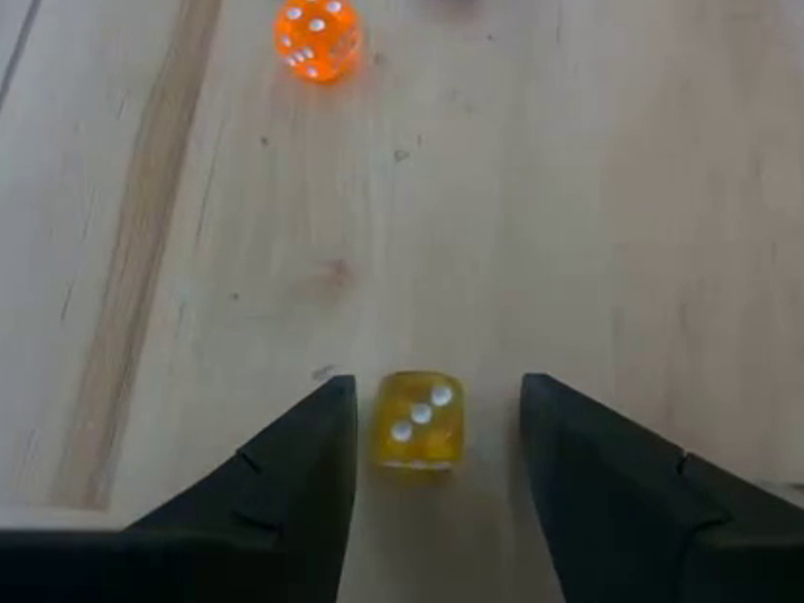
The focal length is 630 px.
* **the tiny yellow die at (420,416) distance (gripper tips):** 0.007 metres
